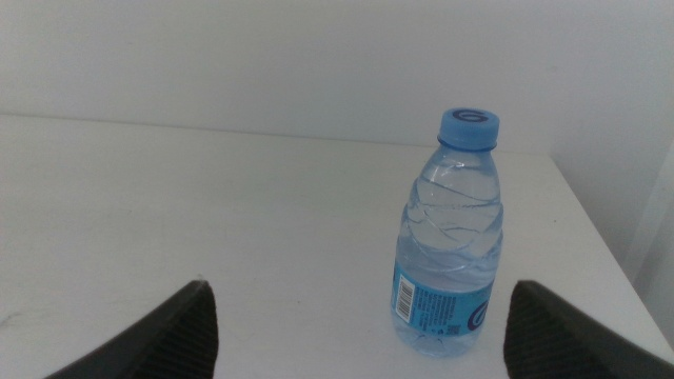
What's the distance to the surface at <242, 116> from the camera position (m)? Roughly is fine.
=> 0.64 m
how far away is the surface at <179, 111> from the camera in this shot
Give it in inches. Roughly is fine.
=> 25 in
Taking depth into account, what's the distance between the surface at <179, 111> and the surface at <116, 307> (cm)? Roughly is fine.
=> 36 cm
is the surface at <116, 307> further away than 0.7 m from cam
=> No
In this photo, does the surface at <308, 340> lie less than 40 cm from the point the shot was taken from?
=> Yes
